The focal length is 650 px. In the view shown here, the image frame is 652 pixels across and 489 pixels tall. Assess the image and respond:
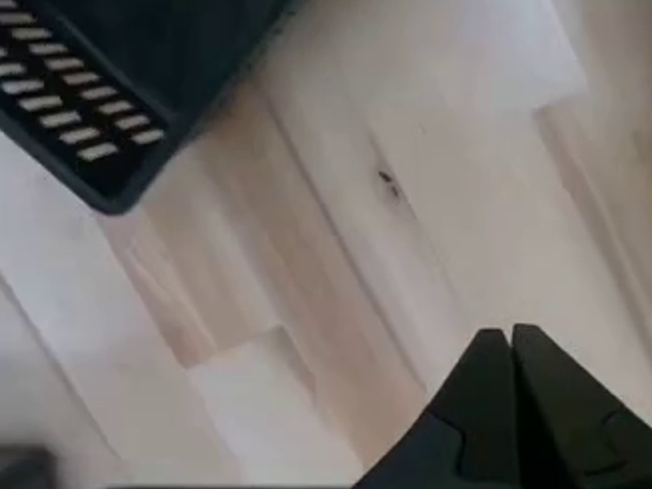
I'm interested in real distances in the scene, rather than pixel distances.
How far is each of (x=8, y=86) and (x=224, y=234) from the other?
0.078 m

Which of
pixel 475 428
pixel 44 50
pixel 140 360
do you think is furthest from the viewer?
pixel 140 360

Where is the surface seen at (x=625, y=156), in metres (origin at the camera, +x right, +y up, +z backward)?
(0.098, 0.029, -0.198)

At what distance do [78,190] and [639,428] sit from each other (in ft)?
0.526

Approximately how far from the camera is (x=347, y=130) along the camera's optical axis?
21.9cm

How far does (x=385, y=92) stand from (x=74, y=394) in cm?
16.8

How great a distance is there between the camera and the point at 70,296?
259 millimetres

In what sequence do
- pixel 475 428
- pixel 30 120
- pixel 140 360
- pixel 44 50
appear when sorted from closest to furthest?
pixel 475 428
pixel 30 120
pixel 44 50
pixel 140 360

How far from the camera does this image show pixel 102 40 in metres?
0.232

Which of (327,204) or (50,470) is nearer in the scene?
(327,204)

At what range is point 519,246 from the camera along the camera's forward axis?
0.214 metres

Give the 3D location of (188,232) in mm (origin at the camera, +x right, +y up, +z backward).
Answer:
(-47, 4, -242)

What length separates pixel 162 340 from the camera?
0.254 meters

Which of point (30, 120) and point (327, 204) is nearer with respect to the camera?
point (30, 120)

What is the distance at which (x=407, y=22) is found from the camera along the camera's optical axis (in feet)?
0.678

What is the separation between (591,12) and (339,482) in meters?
0.191

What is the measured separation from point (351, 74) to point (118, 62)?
0.080 metres

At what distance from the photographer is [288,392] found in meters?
0.247

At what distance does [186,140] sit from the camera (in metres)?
0.179

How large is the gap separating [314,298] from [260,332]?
2.5cm

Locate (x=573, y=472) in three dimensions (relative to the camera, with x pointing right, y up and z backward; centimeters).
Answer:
(2.5, -2.3, -6.1)

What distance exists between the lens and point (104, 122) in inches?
8.31

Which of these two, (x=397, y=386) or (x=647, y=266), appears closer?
(x=647, y=266)
